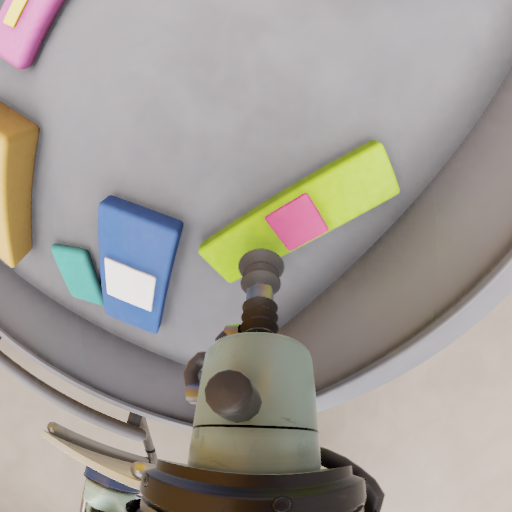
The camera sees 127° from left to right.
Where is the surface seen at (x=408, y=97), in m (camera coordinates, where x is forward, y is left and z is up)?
(0.089, -0.087, 0.091)

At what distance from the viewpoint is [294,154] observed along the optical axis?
119 mm

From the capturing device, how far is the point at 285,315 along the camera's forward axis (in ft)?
0.661

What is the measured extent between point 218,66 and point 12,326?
0.336 meters

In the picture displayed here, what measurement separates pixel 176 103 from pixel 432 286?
167 millimetres

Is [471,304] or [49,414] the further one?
[49,414]

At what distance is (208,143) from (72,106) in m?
0.102

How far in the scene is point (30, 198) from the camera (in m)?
0.128

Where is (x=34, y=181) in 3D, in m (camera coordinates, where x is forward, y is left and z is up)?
(0.123, 0.187, 0.063)

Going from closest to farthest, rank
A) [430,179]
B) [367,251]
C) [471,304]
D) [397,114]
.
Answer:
[471,304] → [397,114] → [430,179] → [367,251]

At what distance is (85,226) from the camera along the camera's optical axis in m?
0.150

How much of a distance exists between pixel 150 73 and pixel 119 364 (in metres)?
0.290

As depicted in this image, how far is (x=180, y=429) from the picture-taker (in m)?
1.640

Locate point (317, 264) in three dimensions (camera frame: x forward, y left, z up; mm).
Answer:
(165, -45, -6)

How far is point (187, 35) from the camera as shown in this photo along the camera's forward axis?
7.7 cm

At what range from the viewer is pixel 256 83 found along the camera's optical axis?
0.095 m

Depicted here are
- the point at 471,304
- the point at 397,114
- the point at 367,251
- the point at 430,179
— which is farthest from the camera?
the point at 367,251

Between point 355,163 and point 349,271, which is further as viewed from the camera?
point 349,271

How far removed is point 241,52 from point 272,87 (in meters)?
0.026

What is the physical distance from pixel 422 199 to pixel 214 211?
138 mm

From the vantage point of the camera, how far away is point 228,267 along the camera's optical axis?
0.153m

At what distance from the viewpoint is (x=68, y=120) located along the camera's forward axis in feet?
0.325

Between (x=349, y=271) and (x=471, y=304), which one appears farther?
(x=349, y=271)
